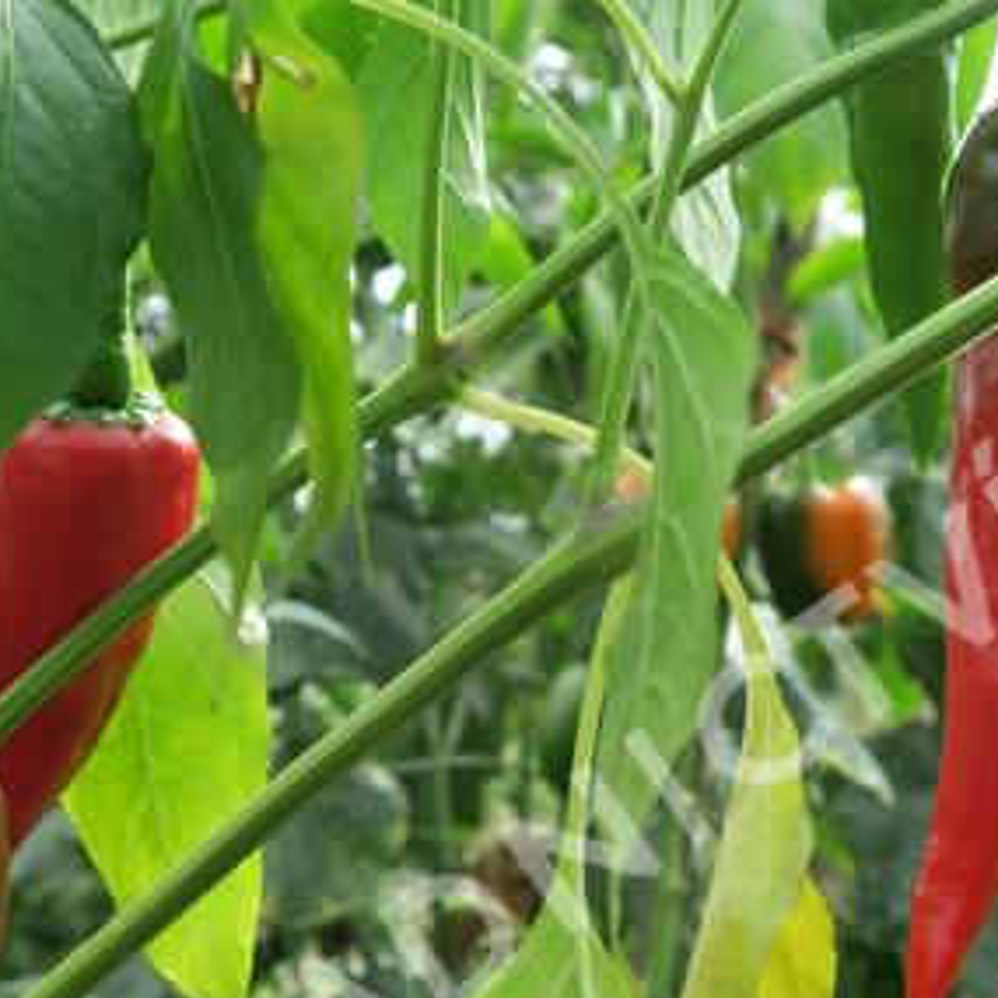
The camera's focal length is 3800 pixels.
object width the yellowing leaf seen at column 183, row 786 (millimetres): 26
